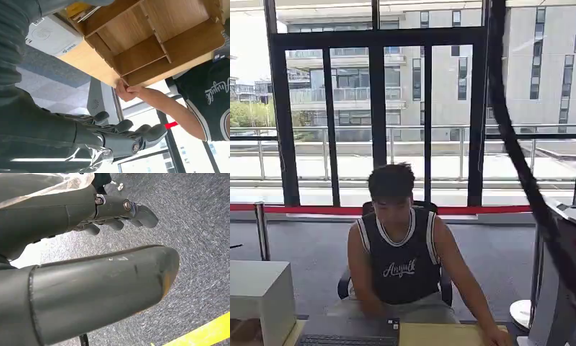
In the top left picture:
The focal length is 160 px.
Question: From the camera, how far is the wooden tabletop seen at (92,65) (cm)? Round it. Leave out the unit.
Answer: 47

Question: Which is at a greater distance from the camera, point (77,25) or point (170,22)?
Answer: point (170,22)

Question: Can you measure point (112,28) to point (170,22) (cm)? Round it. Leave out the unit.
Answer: 11

